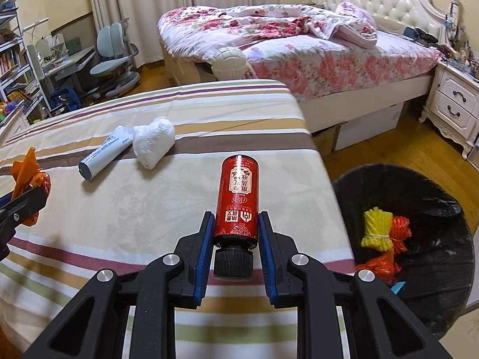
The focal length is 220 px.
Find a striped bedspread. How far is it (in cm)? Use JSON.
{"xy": [126, 218], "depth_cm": 17.4}
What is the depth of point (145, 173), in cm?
21.4
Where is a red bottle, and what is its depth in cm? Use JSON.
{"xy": [235, 237], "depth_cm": 10.4}
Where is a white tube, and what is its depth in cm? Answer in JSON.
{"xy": [120, 139], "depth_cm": 23.8}
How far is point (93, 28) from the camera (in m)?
1.861
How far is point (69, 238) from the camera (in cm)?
15.7
